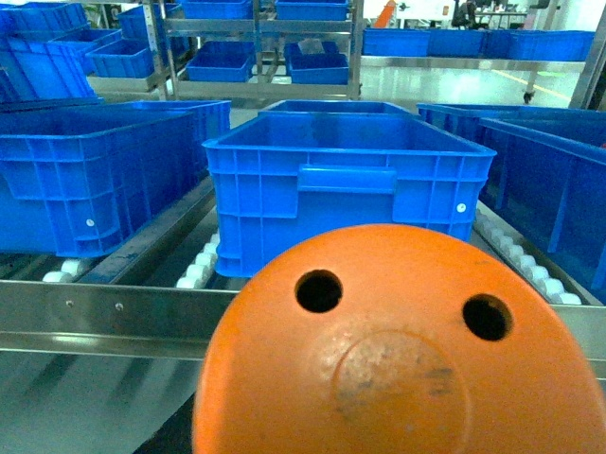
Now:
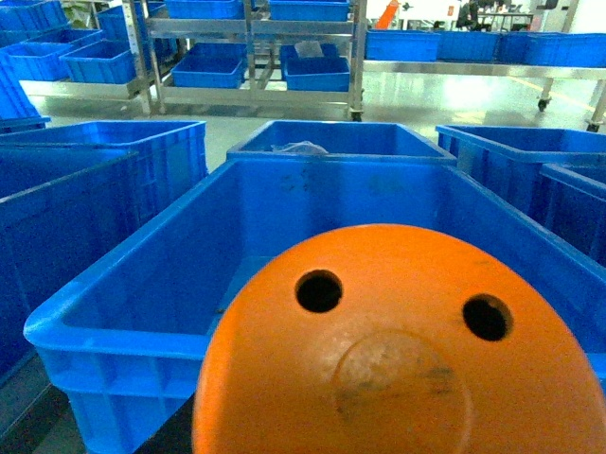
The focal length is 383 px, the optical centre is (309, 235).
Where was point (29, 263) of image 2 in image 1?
[147, 166]
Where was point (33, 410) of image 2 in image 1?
[163, 239]
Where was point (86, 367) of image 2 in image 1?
[229, 161]
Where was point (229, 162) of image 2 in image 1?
[259, 116]
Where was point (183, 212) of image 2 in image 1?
[245, 129]
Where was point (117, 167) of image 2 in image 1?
[183, 120]
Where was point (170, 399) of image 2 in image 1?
[264, 176]
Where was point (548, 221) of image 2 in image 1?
hidden
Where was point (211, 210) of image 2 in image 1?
[255, 139]
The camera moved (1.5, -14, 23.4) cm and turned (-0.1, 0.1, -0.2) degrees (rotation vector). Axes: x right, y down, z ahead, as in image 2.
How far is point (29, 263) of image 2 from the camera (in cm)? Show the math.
Same point in image 1: (147, 166)
Lens distortion: small
Corrected for the turn = (147, 166) rotated by (0.1, -0.1, 0.2) degrees = (146, 165)
Parallax in x = 146 - 29 = 117 px
Pixels from centre = 146 - 309 = -163 px
Depth = (focal length × move right - pixels from centre × move ahead) / parallax = (383 × 1.5 - (-163) × 23.4) / 117 = (574.5 - (-3814.2)) / 117 = 4388.7 / 117 = 37.5 cm
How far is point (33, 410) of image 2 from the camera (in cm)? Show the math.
Same point in image 1: (163, 239)
Lens distortion: small
Corrected for the turn = (163, 239) rotated by (0.1, -0.1, 0.2) degrees = (162, 238)
Parallax in y = 238 - 410 = -172 px
Pixels from centre = 238 - 235 = 3 px
Depth = (focal length × move down - pixels from centre × move ahead) / parallax = (383 × (-14) - 3 × 23.4) / (-172) = (-5362 - 70.2) / (-172) = -5432.2 / (-172) = 31.6 cm
